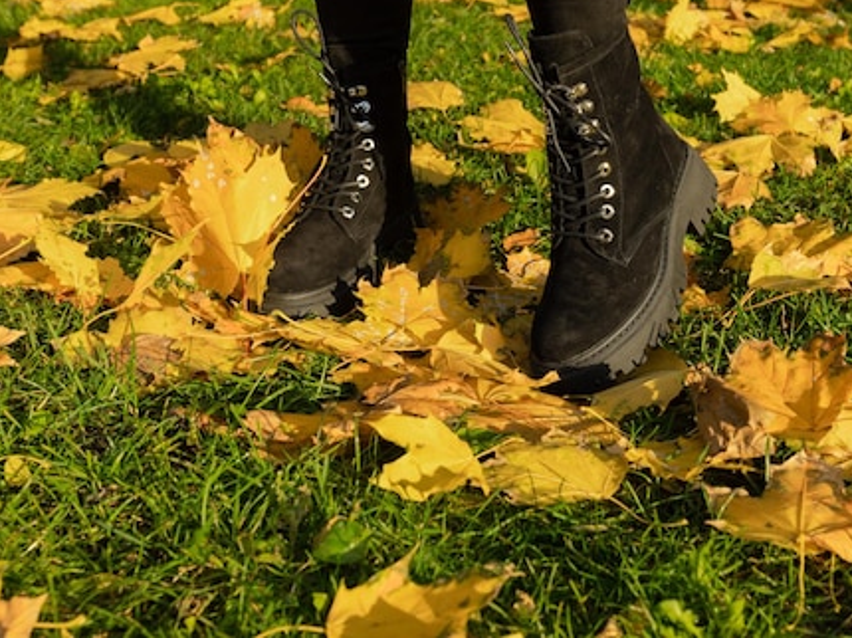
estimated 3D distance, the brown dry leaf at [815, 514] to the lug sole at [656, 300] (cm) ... 27.4
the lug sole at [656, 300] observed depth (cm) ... 117.7
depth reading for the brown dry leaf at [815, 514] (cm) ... 94.4
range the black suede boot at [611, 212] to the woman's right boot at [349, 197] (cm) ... 23.4
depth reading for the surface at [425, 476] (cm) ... 98.5
